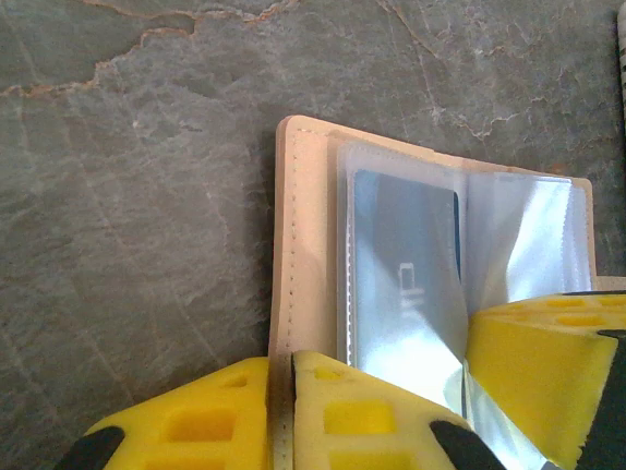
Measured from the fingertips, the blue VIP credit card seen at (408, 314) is 3.7 centimeters away.
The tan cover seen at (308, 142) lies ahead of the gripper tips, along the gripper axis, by 3.1 centimeters.
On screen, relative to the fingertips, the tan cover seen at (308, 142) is higher.
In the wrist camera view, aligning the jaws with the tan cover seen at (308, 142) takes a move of 0.4 centimeters right and 4.3 centimeters up.
